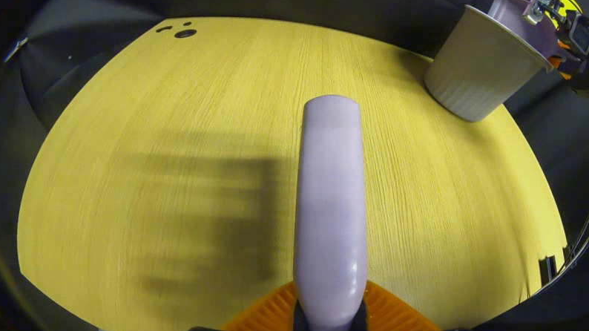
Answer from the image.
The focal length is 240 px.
Question: is the spot at pixel 254,14 more distant from the lens than the spot at pixel 510,278
Answer: Yes.

Question: Between the spot at pixel 194,295 and the spot at pixel 248,223, what's the distance (centimetres)?
Answer: Around 9.7 cm.

Question: Would the spot at pixel 197,272 be farther from the viewpoint than the spot at pixel 369,137?
Answer: No.

Question: So how far away from us is the spot at pixel 248,223 in this picture (centimetres)?
Answer: That's 22.0 cm.

Question: Depth to the spot at pixel 194,295, please. (Unit: centimetres)
Answer: 17.1 cm from the camera.

Question: Camera distance of the spot at pixel 240,68 (centimetres)?
Answer: The depth is 35.6 cm.

